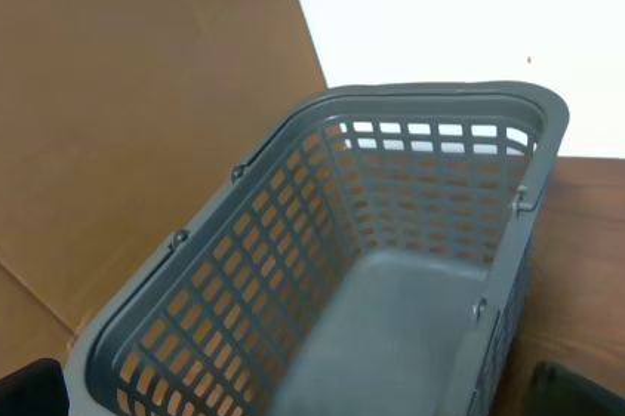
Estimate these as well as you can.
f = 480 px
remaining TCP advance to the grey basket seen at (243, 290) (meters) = 0.354
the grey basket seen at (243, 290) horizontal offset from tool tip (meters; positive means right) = -0.049
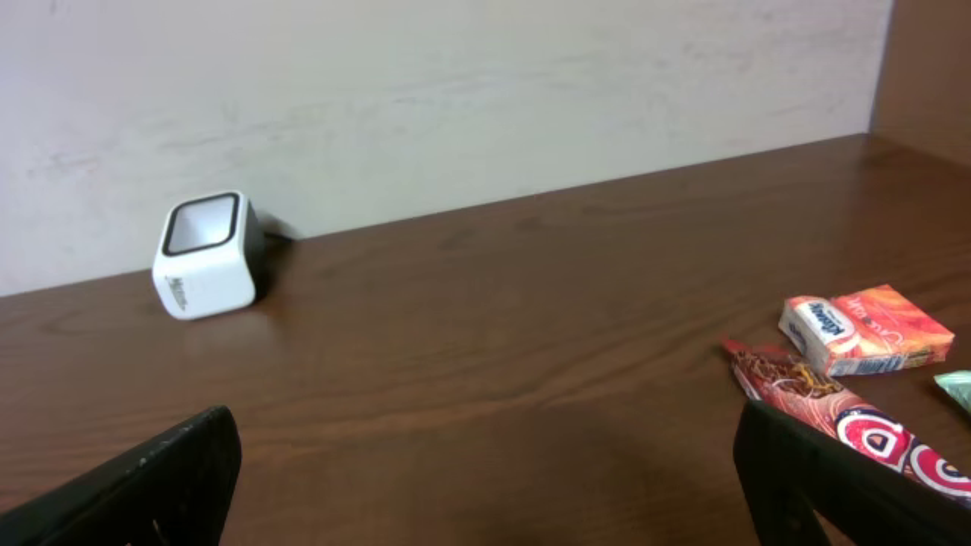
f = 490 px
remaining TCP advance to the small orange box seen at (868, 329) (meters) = 0.190
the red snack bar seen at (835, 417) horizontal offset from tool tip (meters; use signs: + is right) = 0.185
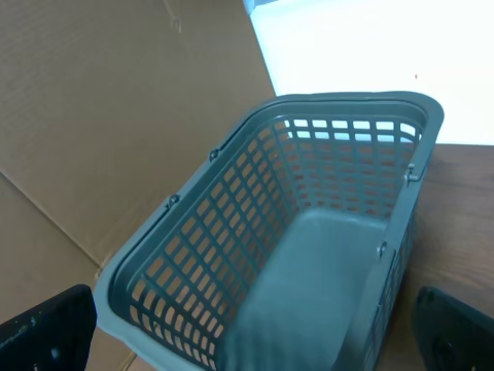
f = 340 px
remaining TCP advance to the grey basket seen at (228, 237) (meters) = 0.377
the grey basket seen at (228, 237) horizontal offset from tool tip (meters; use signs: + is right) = -0.034
